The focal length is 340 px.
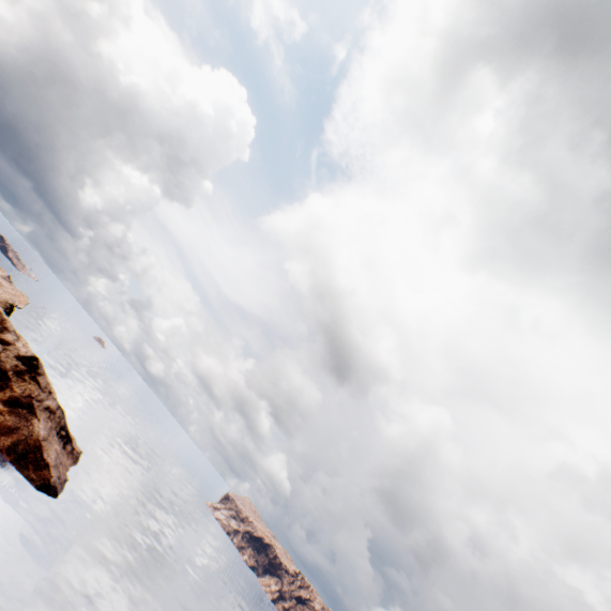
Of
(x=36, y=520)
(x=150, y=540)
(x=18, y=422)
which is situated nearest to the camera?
(x=36, y=520)

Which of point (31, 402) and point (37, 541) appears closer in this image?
point (37, 541)

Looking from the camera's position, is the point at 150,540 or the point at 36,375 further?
the point at 150,540

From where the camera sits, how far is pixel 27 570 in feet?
129

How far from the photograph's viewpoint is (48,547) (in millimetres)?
45180

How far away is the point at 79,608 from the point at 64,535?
1114cm

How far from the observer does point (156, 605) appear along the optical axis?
58.9 meters

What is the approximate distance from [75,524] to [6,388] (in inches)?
919

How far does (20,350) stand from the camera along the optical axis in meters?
57.5

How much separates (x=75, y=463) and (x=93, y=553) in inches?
891

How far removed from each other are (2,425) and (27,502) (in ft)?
39.6

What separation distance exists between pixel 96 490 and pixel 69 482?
968 cm

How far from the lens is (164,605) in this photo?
61.3 meters

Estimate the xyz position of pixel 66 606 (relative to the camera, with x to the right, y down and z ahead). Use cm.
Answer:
(-2696, 3413, 4067)

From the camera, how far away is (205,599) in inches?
3174

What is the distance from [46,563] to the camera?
1682 inches

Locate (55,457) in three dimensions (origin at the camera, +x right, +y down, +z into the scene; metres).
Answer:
(-39.73, 24.15, 56.61)

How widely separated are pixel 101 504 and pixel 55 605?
103 feet

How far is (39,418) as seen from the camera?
182 ft

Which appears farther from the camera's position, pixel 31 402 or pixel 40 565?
pixel 31 402

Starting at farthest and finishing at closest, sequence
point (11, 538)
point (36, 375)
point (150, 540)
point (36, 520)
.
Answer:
point (150, 540)
point (36, 375)
point (36, 520)
point (11, 538)

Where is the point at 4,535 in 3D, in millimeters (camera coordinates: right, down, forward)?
(-33453, 25655, 40044)

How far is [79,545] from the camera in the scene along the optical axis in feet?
169
